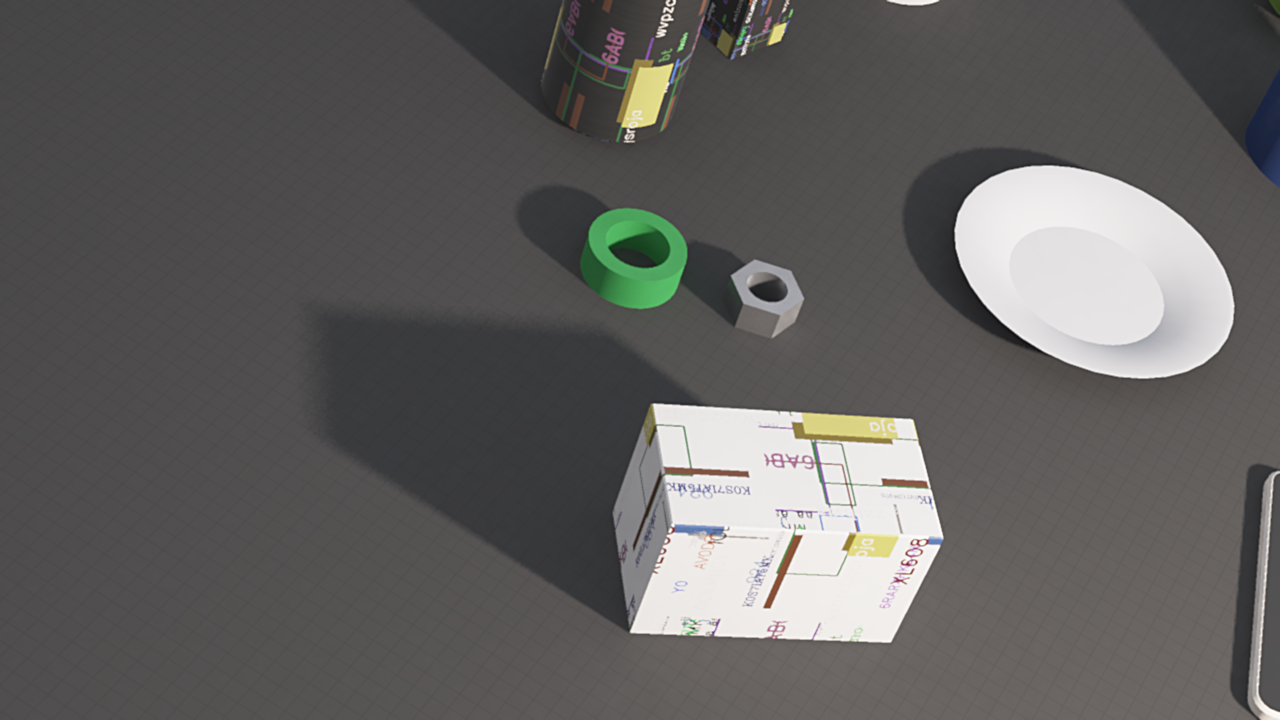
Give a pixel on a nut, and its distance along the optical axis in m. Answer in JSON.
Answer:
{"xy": [768, 288], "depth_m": 1.206}

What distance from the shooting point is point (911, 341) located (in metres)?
1.214

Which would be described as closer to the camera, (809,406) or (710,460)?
(710,460)

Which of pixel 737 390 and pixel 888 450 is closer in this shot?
pixel 888 450

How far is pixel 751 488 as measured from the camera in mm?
1023

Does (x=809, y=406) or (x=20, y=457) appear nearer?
(x=20, y=457)

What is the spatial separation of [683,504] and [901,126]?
0.386 m

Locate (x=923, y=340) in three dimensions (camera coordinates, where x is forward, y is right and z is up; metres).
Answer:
(1.216, 0.140, 0.010)

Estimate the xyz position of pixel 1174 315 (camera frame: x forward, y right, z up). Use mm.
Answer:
(1262, 273, 23)

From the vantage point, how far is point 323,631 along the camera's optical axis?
1.017 m

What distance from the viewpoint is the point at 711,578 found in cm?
103.0

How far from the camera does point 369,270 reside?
3.811ft

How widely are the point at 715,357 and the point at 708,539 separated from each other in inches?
7.17

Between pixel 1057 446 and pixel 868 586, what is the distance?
18.3 cm

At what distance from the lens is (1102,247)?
4.229 ft

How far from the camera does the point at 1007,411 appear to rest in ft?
3.925

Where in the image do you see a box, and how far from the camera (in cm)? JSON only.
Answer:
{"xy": [773, 524], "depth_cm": 101.2}

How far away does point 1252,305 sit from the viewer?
129.2cm

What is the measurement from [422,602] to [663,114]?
331mm
